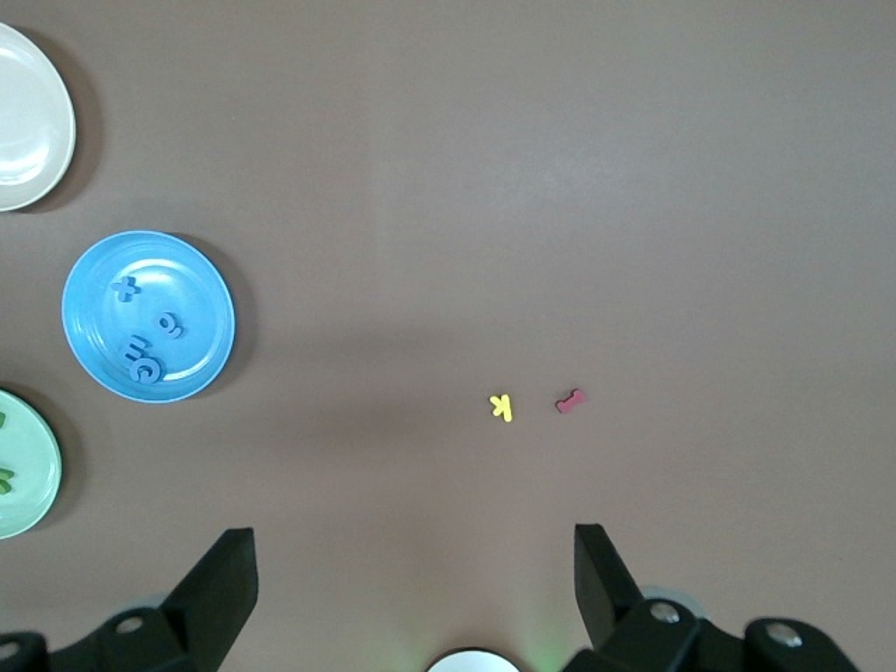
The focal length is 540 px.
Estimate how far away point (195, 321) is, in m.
0.630
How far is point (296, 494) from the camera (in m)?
0.676
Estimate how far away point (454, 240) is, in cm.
61.6
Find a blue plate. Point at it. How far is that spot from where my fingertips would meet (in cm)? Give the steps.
Where the fingertips would meet: at (415, 535), depth ≈ 16.4 cm
Blue plate: at (147, 307), depth ≈ 62.8 cm
Forward = object depth − fingertip depth = 62.8 − 16.4 = 46.4 cm
Right of the fingertips ≈ -34.3 cm
Down from the fingertips ≈ -9.6 cm
Distance = √(forward² + right² + down²) = √(46.4² + (-34.3)² + (-9.6)²) = 58.5 cm
